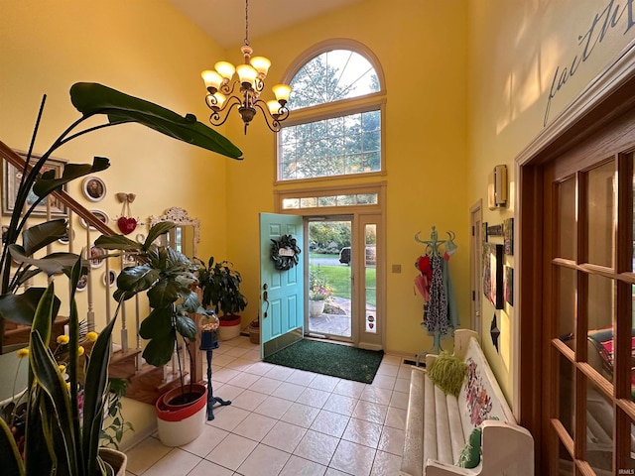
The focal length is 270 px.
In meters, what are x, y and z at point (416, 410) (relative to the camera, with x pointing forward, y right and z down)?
(2.04, 0.75, 1.30)

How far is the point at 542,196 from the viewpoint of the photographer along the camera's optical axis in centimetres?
131

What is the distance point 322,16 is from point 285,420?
527 cm

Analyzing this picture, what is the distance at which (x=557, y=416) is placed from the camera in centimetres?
120

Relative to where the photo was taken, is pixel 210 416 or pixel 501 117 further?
pixel 210 416

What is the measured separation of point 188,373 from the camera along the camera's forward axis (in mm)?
2543

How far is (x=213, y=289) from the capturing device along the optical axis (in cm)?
395

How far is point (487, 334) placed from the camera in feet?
6.88

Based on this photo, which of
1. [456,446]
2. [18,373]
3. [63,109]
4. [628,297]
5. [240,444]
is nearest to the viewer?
[628,297]

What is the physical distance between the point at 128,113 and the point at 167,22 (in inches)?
169

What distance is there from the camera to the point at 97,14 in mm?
3055

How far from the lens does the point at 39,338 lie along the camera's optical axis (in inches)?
30.0

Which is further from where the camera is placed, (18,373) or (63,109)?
(63,109)

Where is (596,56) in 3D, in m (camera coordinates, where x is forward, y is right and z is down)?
(0.75, 0.78, -0.51)

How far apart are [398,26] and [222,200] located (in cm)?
375

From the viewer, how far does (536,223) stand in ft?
4.29

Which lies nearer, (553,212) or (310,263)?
(553,212)

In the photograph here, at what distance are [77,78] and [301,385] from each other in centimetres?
413

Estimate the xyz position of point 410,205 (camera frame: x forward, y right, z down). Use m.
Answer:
(3.66, 1.26, -0.44)

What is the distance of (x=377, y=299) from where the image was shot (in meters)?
3.86

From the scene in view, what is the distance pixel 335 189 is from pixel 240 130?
6.84 feet

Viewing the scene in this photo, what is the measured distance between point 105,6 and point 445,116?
4.28 metres

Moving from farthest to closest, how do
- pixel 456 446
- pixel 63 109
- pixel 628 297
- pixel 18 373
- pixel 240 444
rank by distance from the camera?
pixel 63 109, pixel 240 444, pixel 456 446, pixel 18 373, pixel 628 297
